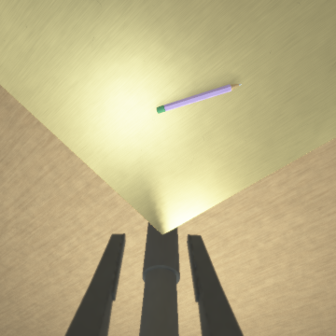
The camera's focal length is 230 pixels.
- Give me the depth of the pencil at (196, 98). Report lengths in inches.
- Around 13.3 in.
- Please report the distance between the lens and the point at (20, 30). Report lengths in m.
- 0.299 m from the camera.
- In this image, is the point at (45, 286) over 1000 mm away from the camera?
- Yes
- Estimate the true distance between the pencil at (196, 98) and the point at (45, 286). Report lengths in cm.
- Close to 202.1 cm.
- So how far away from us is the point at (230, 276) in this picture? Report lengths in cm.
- Roughly 164.8 cm from the viewpoint.
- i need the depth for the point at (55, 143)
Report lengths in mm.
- 1133 mm.
